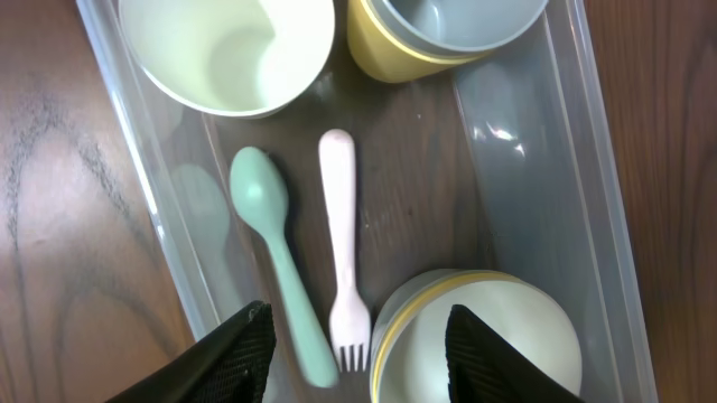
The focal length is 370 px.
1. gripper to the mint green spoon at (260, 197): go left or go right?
left
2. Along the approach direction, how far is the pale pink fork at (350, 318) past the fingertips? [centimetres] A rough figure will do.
~11 cm
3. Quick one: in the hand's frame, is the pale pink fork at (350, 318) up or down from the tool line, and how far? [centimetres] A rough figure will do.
10 cm down
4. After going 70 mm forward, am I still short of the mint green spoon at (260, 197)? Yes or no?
yes
